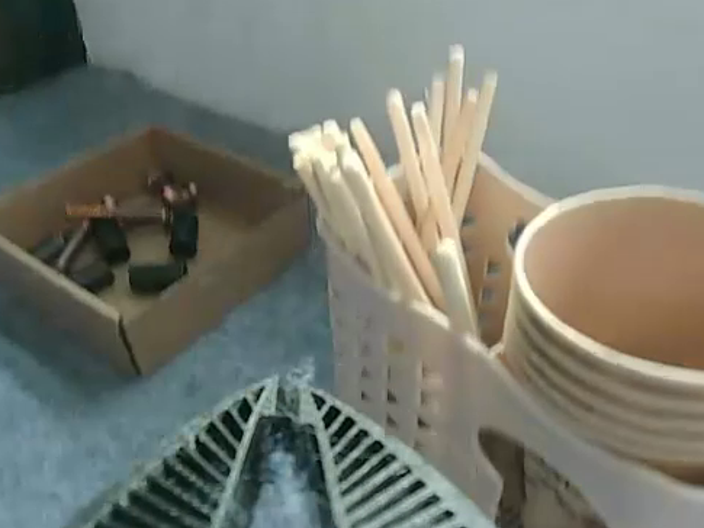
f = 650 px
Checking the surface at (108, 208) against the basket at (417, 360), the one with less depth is the basket at (417, 360).
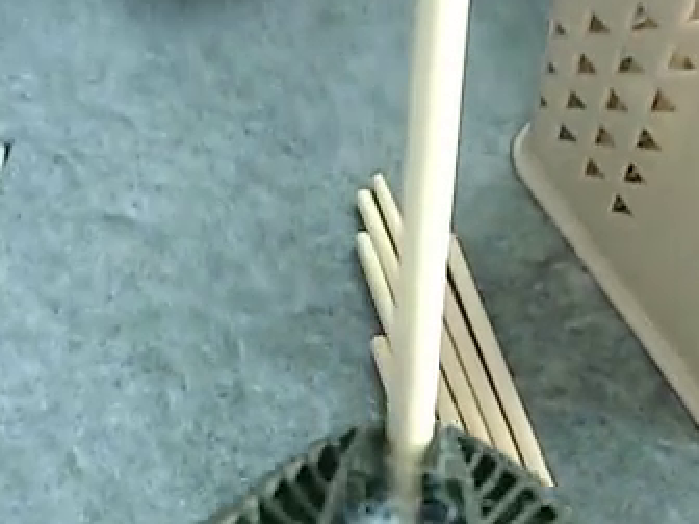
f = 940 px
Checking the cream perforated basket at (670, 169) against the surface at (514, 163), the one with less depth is the cream perforated basket at (670, 169).
